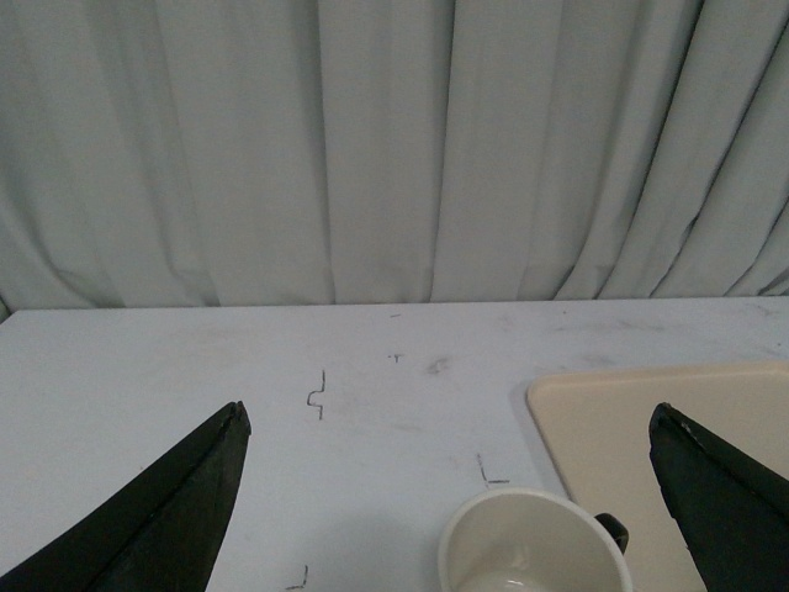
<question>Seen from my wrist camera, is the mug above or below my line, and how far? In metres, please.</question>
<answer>Down 0.207 m.</answer>
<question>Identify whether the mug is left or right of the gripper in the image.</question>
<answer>Right.</answer>
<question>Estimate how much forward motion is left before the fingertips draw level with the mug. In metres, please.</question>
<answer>0.111 m.</answer>
